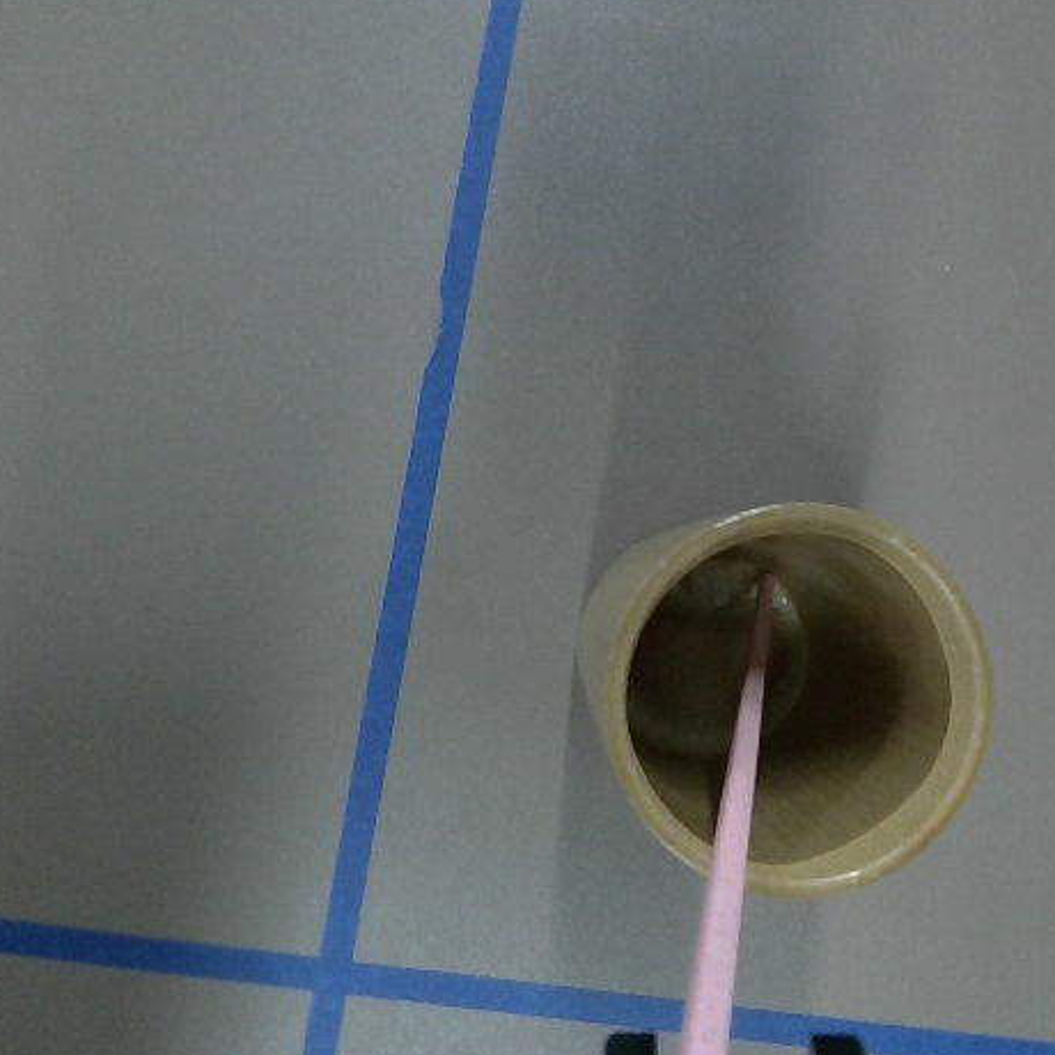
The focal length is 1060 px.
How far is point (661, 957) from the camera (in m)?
0.338
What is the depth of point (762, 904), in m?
0.344
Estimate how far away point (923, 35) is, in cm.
37.1
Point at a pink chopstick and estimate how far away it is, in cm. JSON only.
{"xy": [741, 771], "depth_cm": 23.4}
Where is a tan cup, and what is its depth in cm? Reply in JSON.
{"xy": [968, 680], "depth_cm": 22.5}
